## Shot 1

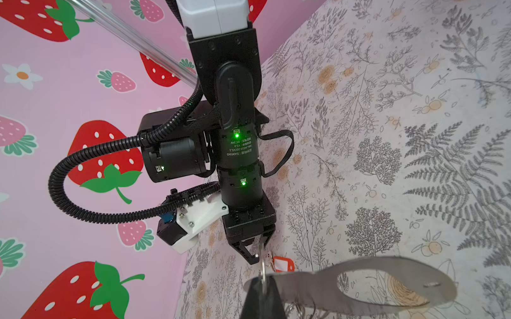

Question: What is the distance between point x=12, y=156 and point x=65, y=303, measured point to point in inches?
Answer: 12.3

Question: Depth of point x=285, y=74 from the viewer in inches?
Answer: 22.0

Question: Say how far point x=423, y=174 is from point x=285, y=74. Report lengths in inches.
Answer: 16.1

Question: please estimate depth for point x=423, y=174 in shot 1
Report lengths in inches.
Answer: 9.0

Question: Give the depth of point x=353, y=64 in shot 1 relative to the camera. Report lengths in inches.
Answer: 15.0

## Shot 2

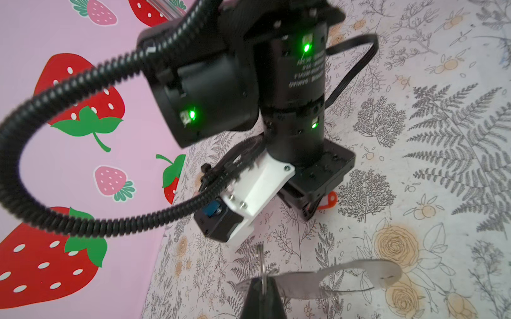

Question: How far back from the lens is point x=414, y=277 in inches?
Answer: 7.1

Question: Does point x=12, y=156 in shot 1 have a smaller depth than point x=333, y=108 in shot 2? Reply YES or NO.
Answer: NO

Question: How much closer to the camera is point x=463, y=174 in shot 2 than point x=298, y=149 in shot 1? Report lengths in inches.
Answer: 8.7

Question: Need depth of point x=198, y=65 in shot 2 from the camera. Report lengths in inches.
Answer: 4.8

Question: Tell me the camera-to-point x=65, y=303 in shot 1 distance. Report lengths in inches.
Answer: 17.4

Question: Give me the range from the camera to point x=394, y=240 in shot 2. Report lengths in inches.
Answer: 8.0

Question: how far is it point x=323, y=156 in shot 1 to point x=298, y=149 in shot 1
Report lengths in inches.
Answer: 2.5

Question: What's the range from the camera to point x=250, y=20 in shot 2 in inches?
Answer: 4.7

